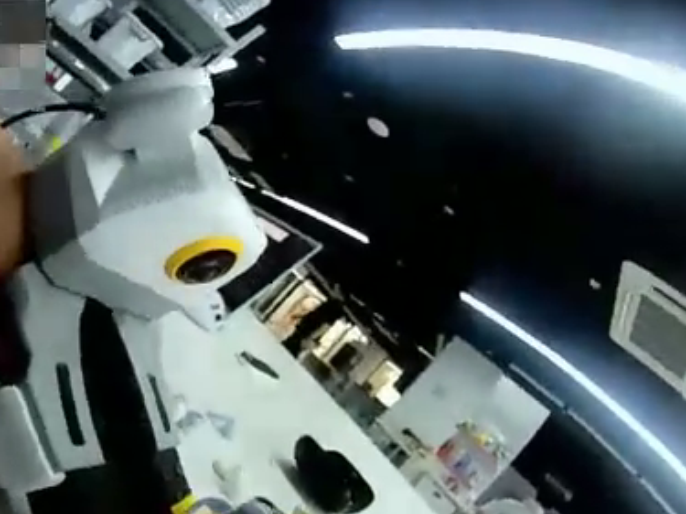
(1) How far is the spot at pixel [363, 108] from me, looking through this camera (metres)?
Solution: 3.32m
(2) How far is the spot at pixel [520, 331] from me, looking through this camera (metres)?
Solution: 3.98m
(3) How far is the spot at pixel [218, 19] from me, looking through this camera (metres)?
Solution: 1.91m
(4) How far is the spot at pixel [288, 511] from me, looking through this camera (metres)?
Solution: 0.26m
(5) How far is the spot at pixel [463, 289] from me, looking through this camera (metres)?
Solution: 4.57m
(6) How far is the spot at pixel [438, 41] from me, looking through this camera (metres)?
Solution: 1.99m
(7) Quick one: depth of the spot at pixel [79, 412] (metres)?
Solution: 0.09m
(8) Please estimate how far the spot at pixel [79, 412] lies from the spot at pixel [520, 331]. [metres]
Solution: 4.48m
